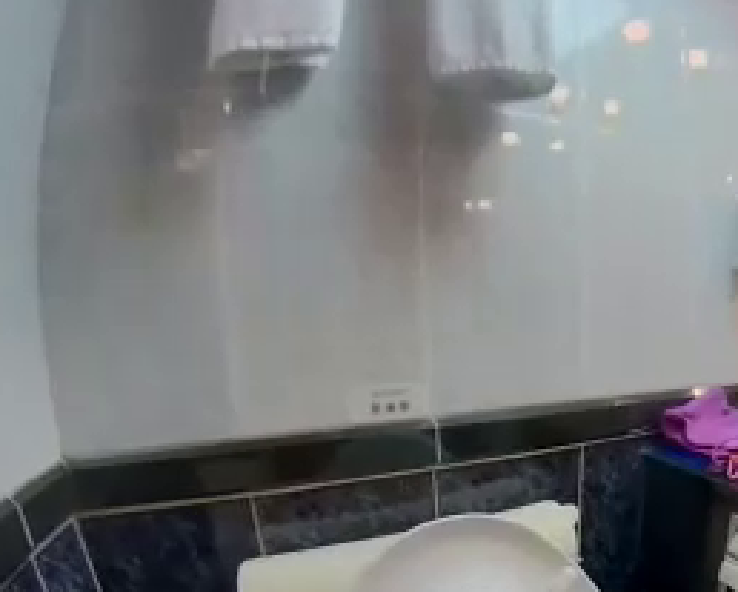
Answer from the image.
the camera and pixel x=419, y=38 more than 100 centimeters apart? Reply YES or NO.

NO

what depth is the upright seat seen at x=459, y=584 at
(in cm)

31.7 centimeters

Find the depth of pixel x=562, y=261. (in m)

0.565 meters

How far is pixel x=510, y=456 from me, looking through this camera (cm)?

53.9 centimeters

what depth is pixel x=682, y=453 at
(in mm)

507 millimeters

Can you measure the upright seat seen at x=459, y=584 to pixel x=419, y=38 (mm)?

636 millimeters

